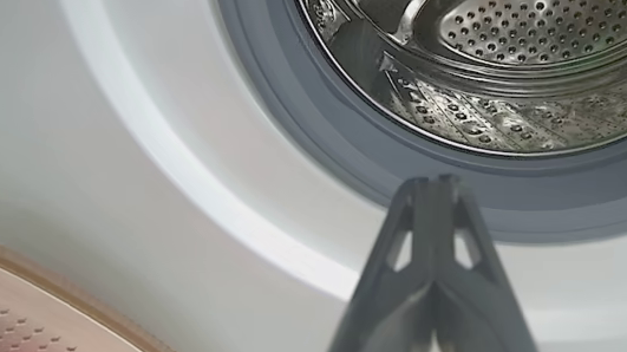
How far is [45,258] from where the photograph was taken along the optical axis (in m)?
0.519

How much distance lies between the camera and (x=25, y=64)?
396 millimetres

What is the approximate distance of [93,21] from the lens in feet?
1.223

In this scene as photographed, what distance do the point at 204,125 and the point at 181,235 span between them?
0.089 m

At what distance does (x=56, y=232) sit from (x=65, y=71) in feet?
0.505

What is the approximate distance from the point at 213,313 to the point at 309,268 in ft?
0.340

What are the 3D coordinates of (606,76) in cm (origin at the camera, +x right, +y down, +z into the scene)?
(36.0, -12.5, 67.0)

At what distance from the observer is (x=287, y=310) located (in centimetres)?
46.6

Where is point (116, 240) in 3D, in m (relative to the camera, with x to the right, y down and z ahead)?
(-0.143, 0.047, 0.475)

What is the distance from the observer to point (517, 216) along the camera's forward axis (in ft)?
1.215

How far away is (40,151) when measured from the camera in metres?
0.440

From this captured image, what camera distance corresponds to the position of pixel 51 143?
0.432 meters

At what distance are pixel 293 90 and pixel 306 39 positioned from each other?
0.069 m

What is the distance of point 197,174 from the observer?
0.427 metres

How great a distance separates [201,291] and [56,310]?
97 millimetres

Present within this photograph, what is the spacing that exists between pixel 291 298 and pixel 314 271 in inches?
1.22

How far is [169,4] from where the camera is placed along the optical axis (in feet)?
1.185

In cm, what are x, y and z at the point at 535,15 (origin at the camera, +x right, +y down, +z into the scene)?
(26.4, -19.5, 66.5)
